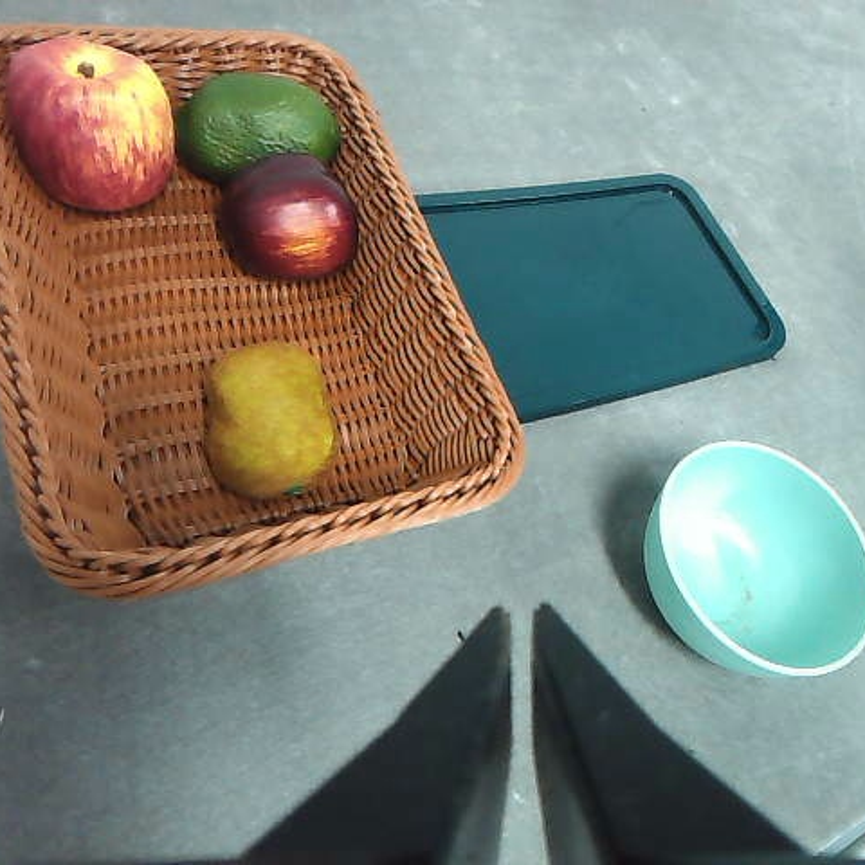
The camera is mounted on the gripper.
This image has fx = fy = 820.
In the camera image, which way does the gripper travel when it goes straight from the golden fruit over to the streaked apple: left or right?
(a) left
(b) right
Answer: (a) left
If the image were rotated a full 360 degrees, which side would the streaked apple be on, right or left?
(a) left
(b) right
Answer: (a) left
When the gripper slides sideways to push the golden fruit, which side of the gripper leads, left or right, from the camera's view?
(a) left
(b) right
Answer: (a) left
